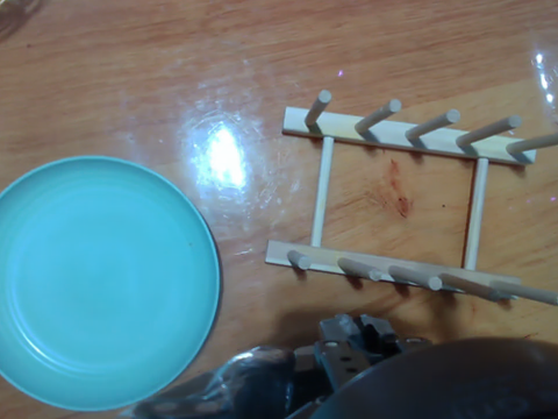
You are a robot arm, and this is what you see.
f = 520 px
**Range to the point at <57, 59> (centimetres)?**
~44.2 centimetres

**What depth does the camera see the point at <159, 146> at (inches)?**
~17.5 inches

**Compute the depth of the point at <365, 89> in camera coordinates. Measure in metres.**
~0.457 metres

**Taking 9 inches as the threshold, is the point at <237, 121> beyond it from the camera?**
Yep

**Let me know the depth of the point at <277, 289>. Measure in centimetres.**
~44.7 centimetres

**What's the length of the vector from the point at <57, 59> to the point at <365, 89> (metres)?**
~0.263 metres

